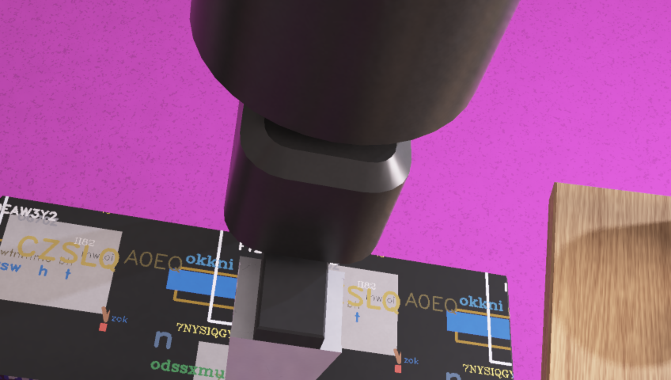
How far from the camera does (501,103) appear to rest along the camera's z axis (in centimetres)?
173.9

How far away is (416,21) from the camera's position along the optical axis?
158 millimetres

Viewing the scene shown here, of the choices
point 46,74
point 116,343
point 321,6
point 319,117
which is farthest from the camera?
point 46,74

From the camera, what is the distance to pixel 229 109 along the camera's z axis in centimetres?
174.2

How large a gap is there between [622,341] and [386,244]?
917mm

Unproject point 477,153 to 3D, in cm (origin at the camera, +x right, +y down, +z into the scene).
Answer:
(25.6, -6.5, 167.3)

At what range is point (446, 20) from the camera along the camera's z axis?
0.525ft

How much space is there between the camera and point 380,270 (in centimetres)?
31.4

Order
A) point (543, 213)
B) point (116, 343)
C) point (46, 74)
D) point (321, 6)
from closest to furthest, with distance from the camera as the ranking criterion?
point (321, 6)
point (116, 343)
point (543, 213)
point (46, 74)

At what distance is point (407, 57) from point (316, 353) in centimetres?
7.5

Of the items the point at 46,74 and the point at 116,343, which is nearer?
the point at 116,343

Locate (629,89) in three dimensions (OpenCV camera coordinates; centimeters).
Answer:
(55.6, -19.1, 175.4)

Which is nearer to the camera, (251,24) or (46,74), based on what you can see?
(251,24)

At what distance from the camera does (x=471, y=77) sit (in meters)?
0.183

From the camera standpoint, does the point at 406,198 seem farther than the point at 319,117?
Yes

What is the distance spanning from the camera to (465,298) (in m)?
0.315

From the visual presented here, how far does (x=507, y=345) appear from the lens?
0.308 metres

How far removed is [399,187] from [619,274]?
54.0 cm

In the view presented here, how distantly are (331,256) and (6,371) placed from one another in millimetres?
120

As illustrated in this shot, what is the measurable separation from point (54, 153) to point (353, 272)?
147.4 centimetres

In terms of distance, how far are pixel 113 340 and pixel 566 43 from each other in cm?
166.2

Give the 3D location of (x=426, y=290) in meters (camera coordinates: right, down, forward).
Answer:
(0.031, 0.034, 0.313)

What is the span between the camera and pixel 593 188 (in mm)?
733
